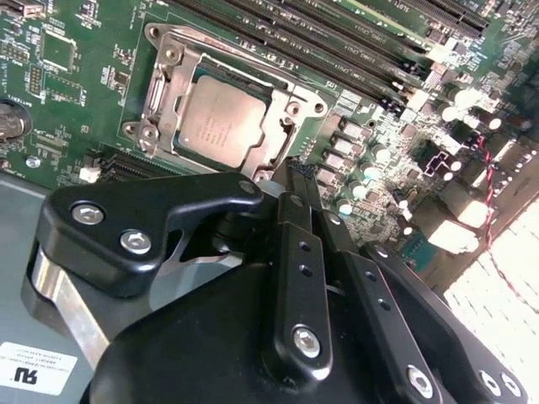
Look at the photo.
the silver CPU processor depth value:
178 mm
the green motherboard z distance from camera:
179 mm
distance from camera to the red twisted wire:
170 mm
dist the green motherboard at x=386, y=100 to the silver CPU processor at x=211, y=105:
94 mm
